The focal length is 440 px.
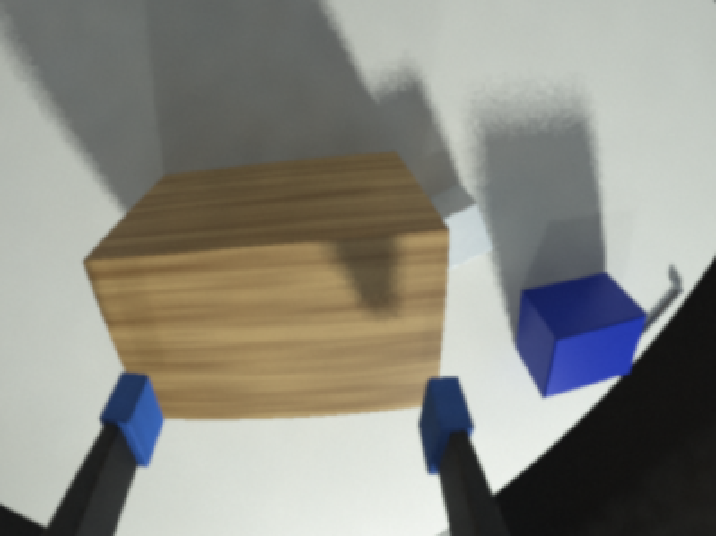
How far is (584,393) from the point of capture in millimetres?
248

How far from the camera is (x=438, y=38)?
0.144 meters

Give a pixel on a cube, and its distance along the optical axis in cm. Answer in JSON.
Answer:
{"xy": [462, 224], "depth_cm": 15.8}

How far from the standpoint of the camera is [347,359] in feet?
0.387

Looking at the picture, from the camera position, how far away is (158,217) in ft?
0.391

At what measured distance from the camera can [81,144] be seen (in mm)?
149

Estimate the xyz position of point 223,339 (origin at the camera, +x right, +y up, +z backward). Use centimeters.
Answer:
(-3.5, -1.9, -11.2)

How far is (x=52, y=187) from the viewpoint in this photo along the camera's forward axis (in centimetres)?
15.6

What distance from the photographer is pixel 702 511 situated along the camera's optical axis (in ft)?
1.074

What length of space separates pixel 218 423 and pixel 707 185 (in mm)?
300

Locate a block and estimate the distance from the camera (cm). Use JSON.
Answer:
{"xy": [279, 289], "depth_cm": 10.5}

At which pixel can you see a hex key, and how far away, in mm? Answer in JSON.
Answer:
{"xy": [666, 305], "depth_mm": 217}

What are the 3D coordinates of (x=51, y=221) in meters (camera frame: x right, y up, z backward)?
(-0.136, 0.019, -0.163)

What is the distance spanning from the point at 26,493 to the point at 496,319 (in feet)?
1.320

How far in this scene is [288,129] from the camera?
15.6 centimetres
